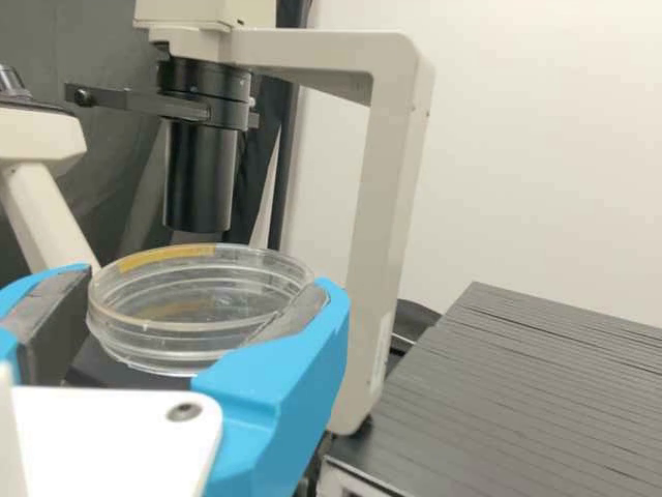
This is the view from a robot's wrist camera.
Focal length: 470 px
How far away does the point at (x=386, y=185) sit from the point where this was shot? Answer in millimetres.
253 millimetres.
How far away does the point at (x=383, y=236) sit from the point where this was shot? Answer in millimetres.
260 millimetres.
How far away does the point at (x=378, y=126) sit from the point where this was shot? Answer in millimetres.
249 millimetres.
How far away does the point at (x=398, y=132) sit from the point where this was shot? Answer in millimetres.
246 millimetres.
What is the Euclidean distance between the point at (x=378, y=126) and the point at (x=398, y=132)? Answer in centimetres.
1.1 centimetres.
